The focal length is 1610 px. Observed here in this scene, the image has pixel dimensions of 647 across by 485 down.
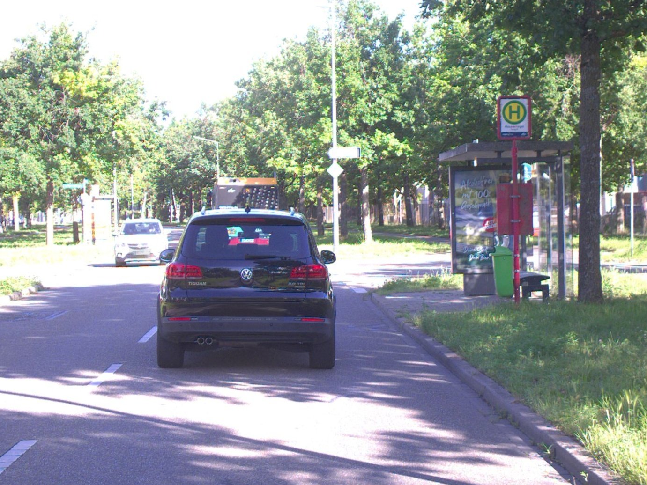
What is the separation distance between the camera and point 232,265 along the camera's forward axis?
15388 millimetres

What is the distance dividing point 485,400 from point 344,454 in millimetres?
3496

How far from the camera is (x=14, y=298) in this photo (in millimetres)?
30981

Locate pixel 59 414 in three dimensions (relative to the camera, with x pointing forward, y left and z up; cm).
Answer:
(1266, 209, -135)

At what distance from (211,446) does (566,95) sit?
150 feet

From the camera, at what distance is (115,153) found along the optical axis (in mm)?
67576

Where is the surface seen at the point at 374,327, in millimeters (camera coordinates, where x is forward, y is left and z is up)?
(23145, -726, -1212)

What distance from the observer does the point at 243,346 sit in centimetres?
1571

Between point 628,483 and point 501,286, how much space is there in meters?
19.5

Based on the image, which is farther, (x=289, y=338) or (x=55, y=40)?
(x=55, y=40)

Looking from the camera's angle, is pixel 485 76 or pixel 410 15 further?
pixel 485 76

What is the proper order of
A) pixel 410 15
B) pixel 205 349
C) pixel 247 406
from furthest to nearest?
pixel 410 15 → pixel 205 349 → pixel 247 406

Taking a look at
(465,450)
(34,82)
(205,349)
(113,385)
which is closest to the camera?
(465,450)

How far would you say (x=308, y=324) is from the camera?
1541 centimetres

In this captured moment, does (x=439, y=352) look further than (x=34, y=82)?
No

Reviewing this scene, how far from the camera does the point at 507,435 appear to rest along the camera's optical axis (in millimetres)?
11650

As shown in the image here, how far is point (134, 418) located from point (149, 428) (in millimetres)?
672

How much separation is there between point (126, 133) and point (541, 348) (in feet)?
177

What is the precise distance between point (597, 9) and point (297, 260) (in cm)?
895

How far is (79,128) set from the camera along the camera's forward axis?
212 ft

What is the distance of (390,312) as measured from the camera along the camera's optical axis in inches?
1044

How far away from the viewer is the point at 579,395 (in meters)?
12.5

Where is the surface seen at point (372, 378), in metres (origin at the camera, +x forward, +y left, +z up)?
(15.68, -0.48, -1.32)
